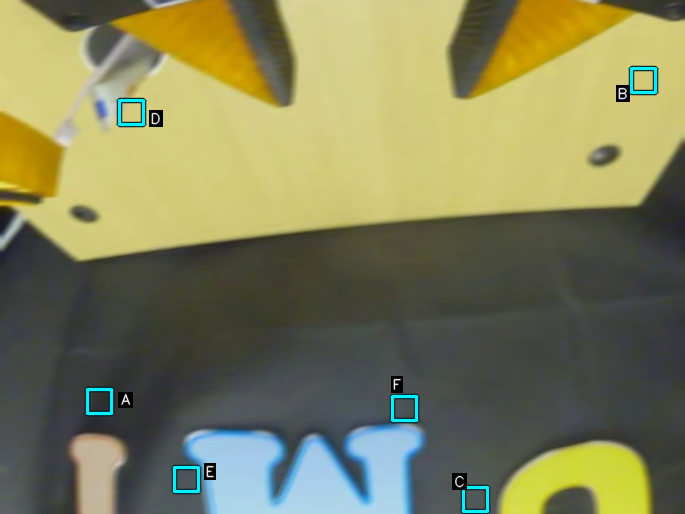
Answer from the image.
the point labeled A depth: 64.1 centimeters
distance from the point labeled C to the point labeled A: 70.5 centimeters
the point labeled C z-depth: 50.6 centimeters
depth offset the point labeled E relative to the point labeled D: 9.1 centimeters
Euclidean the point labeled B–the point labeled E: 105.6 centimeters
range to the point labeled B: 42.5 centimeters
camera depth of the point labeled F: 59.4 centimeters
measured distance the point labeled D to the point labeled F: 65.2 centimeters
